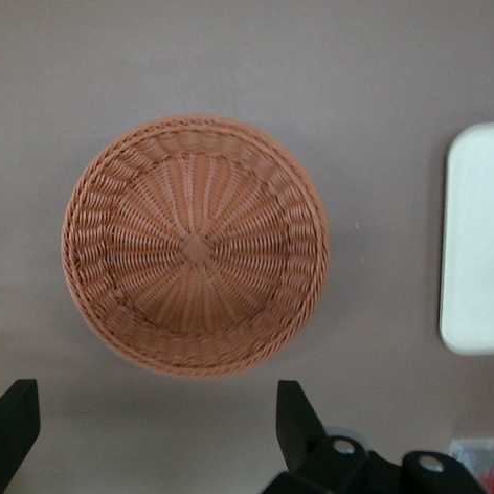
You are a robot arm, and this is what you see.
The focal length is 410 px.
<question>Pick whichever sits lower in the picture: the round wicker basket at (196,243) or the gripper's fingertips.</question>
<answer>The gripper's fingertips are lower in the picture.</answer>
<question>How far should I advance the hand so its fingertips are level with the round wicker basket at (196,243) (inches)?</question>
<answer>The round wicker basket at (196,243) is 12.9 in ahead.</answer>
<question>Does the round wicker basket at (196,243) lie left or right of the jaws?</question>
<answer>That's right.</answer>
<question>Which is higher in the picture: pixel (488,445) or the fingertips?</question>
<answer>The fingertips are higher in the picture.</answer>
